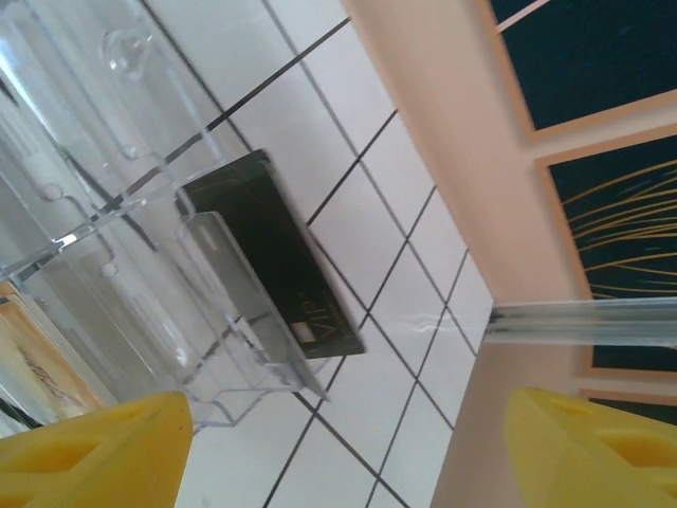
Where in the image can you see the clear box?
(128, 234)

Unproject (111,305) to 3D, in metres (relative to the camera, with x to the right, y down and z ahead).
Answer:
(-0.116, 0.024, 0.213)

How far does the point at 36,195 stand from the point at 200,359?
0.119 meters

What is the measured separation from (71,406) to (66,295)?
0.057 m

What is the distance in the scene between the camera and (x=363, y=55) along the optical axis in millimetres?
408

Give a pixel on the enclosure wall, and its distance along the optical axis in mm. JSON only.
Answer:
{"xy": [465, 159], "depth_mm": 474}

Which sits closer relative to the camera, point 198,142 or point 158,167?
point 158,167

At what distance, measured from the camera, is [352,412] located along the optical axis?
34.2 centimetres

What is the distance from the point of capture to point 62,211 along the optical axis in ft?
0.668

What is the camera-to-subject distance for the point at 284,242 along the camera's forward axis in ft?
0.542

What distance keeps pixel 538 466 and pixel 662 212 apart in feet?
1.518

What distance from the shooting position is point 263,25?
0.316 m

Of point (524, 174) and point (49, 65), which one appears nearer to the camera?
point (49, 65)

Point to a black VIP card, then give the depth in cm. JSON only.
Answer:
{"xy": [280, 259], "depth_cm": 16.8}

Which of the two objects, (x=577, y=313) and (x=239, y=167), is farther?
(x=577, y=313)

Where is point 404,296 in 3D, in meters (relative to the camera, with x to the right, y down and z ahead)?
(0.066, 0.038, 0.416)

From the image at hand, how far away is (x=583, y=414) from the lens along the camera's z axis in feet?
0.246

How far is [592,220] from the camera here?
463 millimetres

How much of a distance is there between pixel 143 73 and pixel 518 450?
10.39 inches

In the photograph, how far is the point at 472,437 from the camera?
0.488m
